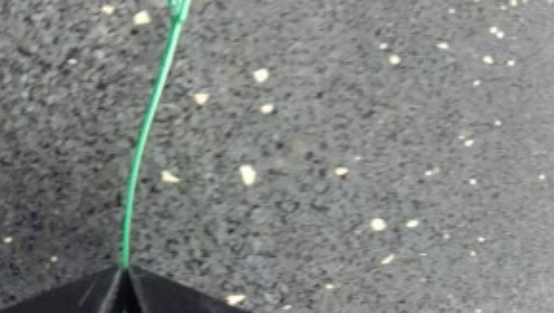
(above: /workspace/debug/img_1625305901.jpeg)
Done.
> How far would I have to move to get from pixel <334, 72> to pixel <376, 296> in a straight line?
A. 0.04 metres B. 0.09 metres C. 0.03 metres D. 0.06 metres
B
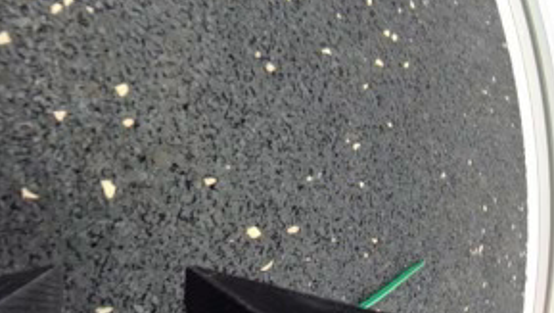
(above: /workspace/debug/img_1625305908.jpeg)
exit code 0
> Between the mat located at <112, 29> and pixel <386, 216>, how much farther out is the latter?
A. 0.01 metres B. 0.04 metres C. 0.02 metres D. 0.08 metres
D
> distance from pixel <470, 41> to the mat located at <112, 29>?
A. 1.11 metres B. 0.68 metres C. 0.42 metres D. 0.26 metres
D
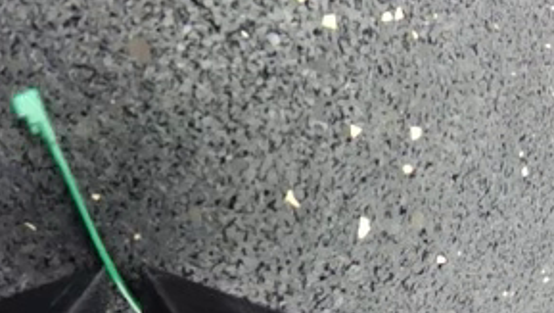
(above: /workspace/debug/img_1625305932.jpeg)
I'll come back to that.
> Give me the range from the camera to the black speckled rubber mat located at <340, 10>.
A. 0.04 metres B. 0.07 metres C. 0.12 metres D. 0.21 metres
C
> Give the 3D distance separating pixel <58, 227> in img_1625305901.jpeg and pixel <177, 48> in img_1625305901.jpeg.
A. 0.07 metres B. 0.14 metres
A
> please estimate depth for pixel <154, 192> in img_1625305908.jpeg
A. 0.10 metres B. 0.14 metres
B
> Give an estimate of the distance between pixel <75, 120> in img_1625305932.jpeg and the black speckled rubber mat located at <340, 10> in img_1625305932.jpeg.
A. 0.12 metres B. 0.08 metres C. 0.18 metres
B
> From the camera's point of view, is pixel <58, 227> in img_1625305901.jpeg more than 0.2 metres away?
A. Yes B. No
B
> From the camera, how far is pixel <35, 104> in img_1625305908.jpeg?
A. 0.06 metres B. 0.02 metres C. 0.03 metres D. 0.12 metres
D
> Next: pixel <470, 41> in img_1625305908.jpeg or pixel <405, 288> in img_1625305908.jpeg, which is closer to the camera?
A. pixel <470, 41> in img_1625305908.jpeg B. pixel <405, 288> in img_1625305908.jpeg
B
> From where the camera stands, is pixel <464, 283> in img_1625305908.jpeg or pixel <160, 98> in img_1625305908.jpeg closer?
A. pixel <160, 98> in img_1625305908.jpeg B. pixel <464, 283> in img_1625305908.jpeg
A
